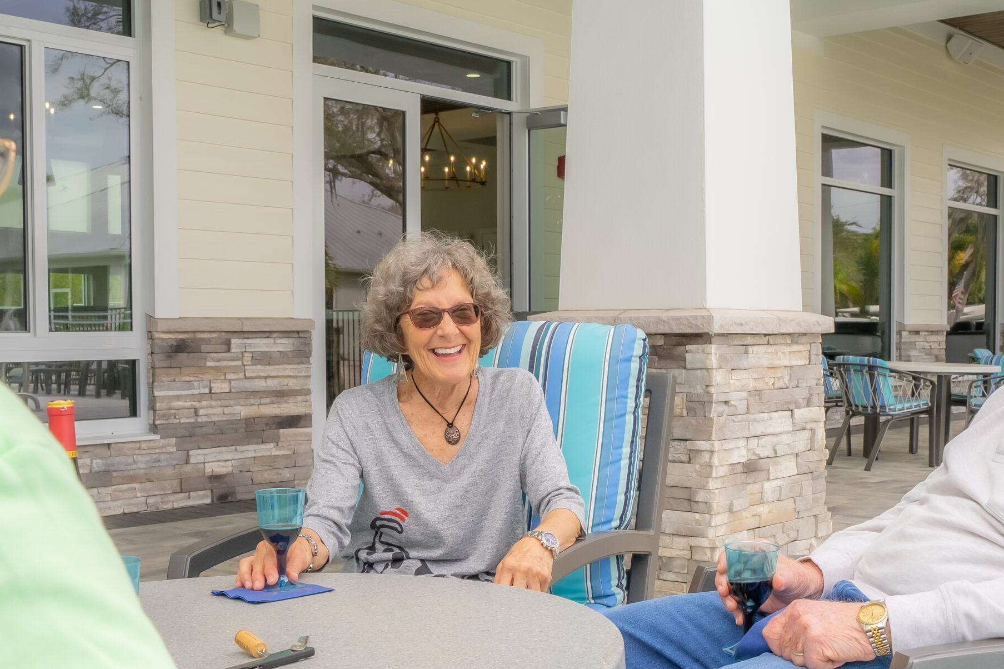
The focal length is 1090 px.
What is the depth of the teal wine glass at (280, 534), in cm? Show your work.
Edge pixels: (280, 487), (280, 589)
Physical span ≈ 15.5 cm
Span in the image = 589 − 487 = 102 px
Distance from the camera = focal length × physical span ÷ span in the image = 1090 × 15.5 ÷ 102 = 165.6 cm
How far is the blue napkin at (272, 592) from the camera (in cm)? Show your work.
Edge pixels: (214, 595), (330, 588)
Physical span ≈ 16.6 cm
Span in the image = √((330 − 214)² + (595 − 588)²) = 116 px
Distance from the camera = focal length × physical span ÷ span in the image = 1090 × 16.6 ÷ 116 = 156.0 cm
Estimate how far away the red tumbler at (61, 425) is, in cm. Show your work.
Edge pixels: (67, 399), (70, 458)
Physical span ≈ 7.9 cm
Span in the image = √((70 − 67)² + (458 − 399)²) = 59 px
Distance from the camera = focal length × physical span ÷ span in the image = 1090 × 7.9 ÷ 59 = 145.9 cm
